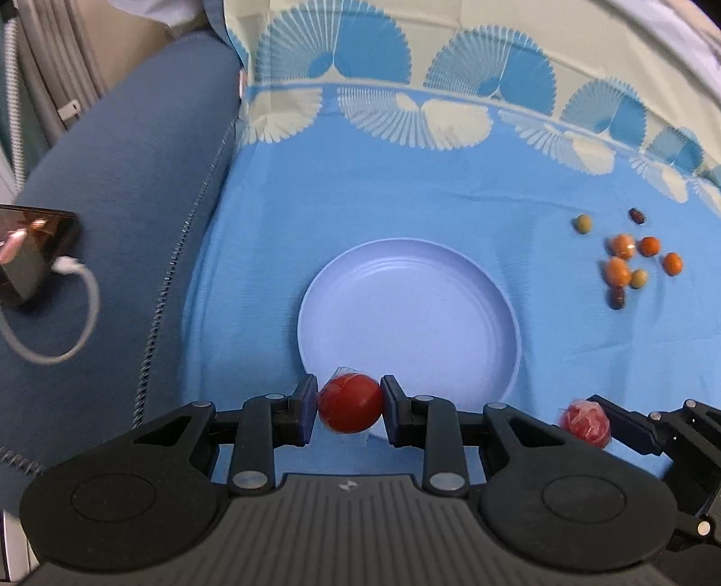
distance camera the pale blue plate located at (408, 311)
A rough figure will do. Approx. 12 in
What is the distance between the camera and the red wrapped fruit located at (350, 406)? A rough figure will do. Approx. 5 in
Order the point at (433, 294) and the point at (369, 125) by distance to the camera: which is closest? The point at (433, 294)
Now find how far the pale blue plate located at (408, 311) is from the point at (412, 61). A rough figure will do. Approx. 18 in
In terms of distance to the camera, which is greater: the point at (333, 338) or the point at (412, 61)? The point at (412, 61)
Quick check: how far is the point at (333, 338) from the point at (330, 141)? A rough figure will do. Approx. 13 in
